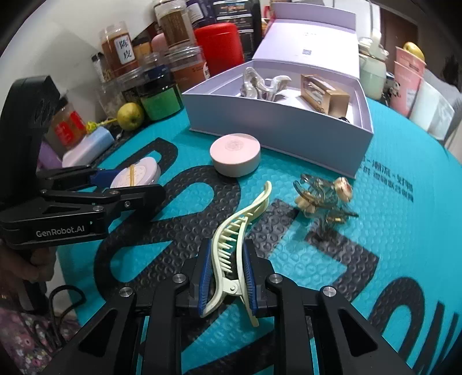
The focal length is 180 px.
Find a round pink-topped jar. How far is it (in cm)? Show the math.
Pixel: (235, 154)
Edges: (210, 155), (260, 155)
Apparent span = 260 - 210 = 50 px
Real span ~ 4.8 cm
Depth = focal length * real span / apparent span = 180 * 4.8 / 50 = 17.3 cm
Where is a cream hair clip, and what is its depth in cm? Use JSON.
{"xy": [231, 245], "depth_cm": 12.3}
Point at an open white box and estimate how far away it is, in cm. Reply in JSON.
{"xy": [274, 127], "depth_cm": 16.6}
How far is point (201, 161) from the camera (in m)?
0.195
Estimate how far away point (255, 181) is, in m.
0.167
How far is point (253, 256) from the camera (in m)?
0.094
